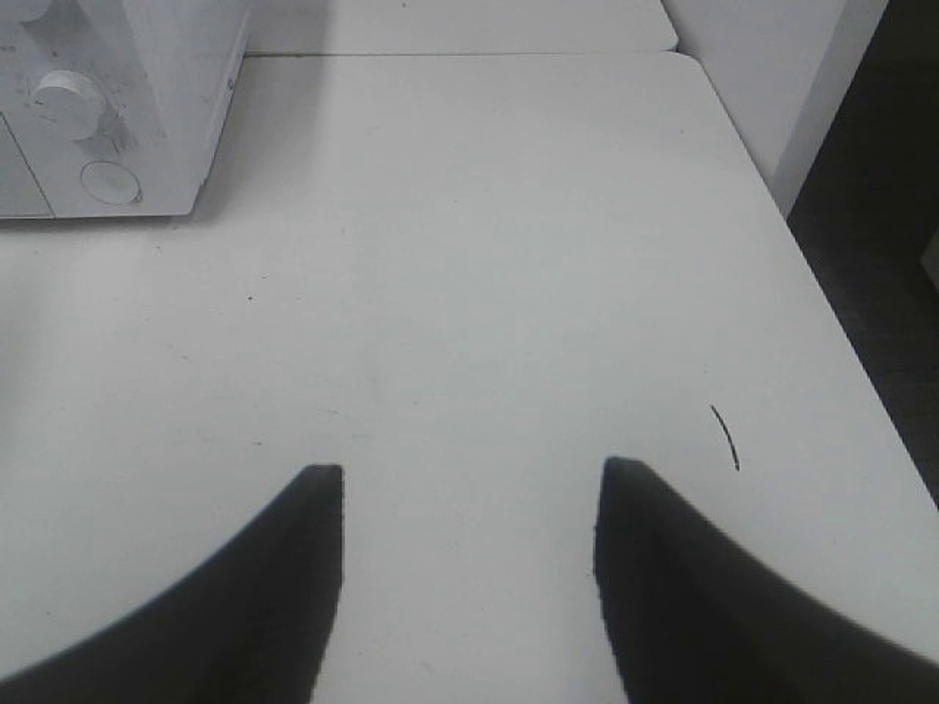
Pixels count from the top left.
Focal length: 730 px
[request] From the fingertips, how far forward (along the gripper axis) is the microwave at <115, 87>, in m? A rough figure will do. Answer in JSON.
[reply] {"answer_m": 0.35}
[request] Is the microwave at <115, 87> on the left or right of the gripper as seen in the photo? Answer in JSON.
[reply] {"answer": "left"}
